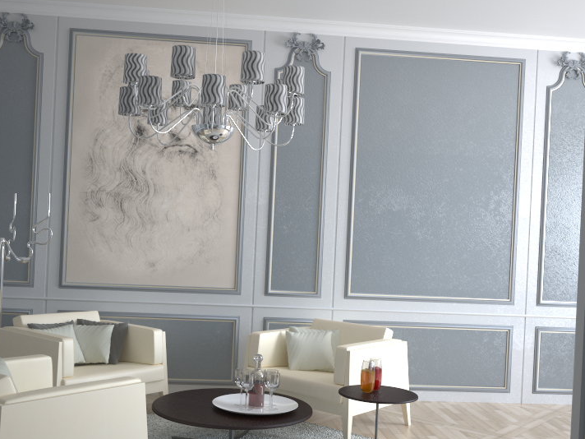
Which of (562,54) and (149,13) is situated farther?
(562,54)

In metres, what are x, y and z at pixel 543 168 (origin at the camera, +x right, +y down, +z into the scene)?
(1.89, -0.38, 5.55)

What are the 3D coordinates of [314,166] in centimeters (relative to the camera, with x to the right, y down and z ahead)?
(16, -39, 535)

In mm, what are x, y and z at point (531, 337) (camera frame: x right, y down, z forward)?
(1797, 890, 5526)

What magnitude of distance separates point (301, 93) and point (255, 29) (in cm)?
165

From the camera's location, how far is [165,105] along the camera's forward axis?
4.15 m

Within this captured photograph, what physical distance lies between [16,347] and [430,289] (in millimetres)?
2919

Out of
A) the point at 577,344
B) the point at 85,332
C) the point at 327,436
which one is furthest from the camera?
the point at 85,332

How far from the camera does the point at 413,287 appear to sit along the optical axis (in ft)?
17.8

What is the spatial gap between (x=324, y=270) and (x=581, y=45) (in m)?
2.57

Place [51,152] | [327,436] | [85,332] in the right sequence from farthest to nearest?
[51,152], [85,332], [327,436]

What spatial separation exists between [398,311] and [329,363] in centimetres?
93

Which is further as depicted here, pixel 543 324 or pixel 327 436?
pixel 543 324

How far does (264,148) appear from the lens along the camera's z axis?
5.31 metres

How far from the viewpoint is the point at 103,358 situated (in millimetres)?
4495

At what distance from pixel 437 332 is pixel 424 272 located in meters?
0.46

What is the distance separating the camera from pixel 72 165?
16.9 feet

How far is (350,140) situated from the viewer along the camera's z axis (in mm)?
5386

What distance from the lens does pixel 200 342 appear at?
17.2ft

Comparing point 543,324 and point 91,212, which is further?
point 543,324

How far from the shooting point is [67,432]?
2.74 meters

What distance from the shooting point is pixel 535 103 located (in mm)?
5562

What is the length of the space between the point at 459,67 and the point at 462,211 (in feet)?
3.51
